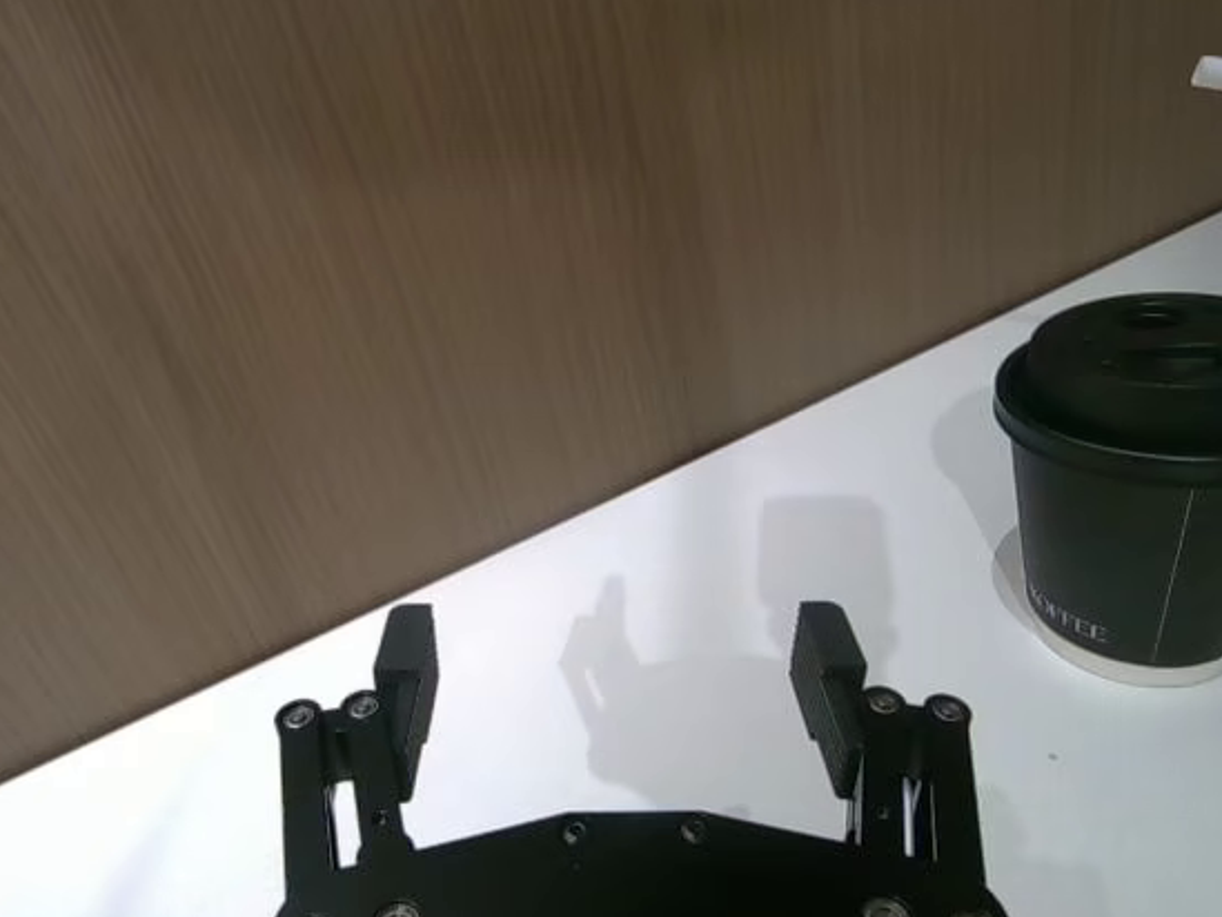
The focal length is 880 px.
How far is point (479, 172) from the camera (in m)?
0.353
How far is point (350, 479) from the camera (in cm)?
37.8
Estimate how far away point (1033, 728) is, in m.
0.274
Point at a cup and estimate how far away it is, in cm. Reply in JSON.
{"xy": [1154, 484], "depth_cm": 23.1}
